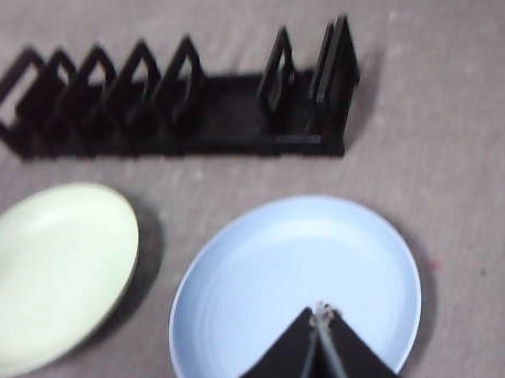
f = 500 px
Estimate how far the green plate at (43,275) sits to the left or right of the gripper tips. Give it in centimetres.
Left by 27.1 cm.

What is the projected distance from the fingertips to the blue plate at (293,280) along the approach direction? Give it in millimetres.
262 mm.

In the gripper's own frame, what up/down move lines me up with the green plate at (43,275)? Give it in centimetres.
Down by 15.2 cm.

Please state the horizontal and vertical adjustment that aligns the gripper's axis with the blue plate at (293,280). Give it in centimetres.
Left by 2.5 cm / down by 12.6 cm.

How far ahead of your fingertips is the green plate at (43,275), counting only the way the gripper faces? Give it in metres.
0.321 m.

